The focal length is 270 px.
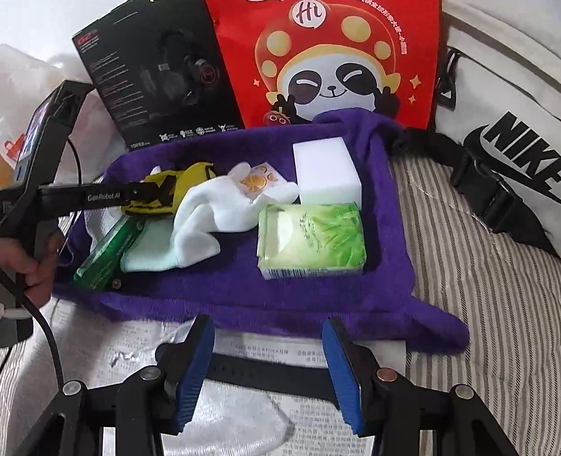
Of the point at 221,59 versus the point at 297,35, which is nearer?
the point at 297,35

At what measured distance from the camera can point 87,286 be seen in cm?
21.2

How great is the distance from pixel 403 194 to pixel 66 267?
352mm

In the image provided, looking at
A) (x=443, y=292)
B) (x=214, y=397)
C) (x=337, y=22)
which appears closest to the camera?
(x=214, y=397)

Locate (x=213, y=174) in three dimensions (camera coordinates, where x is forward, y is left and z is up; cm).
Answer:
(25.4, 6.4, 5.3)

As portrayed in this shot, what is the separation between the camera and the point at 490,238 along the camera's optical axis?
19.5 cm

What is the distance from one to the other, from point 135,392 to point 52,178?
0.172m

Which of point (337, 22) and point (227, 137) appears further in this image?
point (227, 137)

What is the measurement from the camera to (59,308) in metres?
0.216

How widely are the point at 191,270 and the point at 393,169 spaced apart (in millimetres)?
224

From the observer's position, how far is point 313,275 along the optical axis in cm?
18.9

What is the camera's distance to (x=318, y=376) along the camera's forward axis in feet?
0.493

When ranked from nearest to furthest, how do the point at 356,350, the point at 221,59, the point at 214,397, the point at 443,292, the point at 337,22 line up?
the point at 356,350 → the point at 214,397 → the point at 443,292 → the point at 337,22 → the point at 221,59

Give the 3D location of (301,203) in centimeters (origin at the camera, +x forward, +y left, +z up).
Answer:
(21.6, -1.7, 2.0)

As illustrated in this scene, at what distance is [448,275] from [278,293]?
135mm

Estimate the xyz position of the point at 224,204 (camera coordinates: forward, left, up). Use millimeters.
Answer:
(201, 42, 18)

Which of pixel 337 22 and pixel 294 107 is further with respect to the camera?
pixel 294 107

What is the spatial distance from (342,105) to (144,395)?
0.973 feet

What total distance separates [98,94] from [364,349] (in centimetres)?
47.6

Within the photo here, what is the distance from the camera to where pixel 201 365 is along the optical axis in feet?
0.286

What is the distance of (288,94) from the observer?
27.3 centimetres

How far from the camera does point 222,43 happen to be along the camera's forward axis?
0.244 metres

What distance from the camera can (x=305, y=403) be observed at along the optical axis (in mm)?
141
